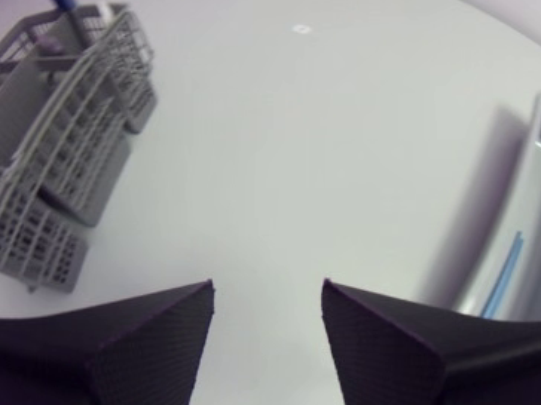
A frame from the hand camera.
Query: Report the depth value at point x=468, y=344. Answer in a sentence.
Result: The depth of point x=468, y=344 is 2.0 in.
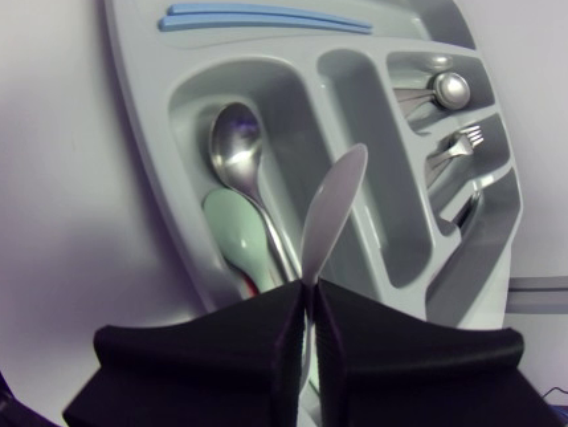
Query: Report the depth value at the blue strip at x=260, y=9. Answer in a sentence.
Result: The depth of the blue strip at x=260, y=9 is 5.7 in.
